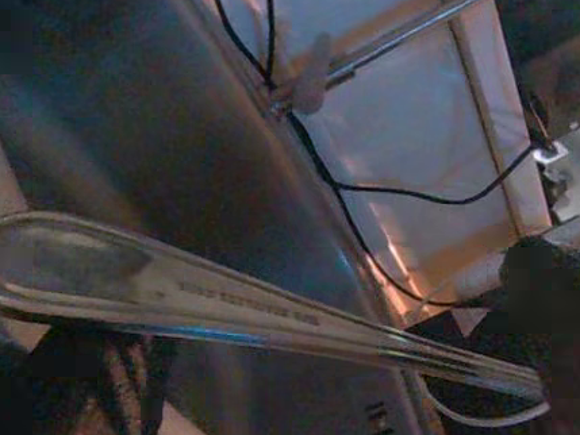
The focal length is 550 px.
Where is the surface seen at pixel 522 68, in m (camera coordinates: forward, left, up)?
(0.519, -0.221, 0.142)

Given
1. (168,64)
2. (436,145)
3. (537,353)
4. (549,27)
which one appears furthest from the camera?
(436,145)

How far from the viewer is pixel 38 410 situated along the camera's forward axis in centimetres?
6.3

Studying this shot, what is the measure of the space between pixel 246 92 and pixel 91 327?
379mm

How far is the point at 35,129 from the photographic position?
0.391m

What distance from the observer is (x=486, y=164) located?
0.620 metres

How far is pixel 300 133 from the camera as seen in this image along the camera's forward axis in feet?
1.778

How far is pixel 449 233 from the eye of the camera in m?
0.667

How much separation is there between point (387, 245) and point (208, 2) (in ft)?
1.202

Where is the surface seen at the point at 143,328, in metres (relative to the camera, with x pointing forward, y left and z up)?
(0.080, 0.021, -0.016)

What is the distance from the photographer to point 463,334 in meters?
0.561

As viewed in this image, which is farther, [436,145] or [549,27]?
[436,145]

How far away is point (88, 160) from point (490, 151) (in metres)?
0.418

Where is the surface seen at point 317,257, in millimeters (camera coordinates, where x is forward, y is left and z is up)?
(520, -26, -38)

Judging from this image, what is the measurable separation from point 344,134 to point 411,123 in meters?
0.072

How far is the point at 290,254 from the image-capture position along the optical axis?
51.8cm

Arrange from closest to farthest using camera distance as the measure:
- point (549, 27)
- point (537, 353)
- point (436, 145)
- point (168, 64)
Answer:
point (537, 353)
point (168, 64)
point (549, 27)
point (436, 145)

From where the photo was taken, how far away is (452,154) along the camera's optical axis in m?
0.611

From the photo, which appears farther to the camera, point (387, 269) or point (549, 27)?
point (387, 269)

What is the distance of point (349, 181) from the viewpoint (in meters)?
0.615

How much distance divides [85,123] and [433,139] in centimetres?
35.8

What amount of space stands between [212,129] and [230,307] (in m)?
0.372

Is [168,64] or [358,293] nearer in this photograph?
[168,64]
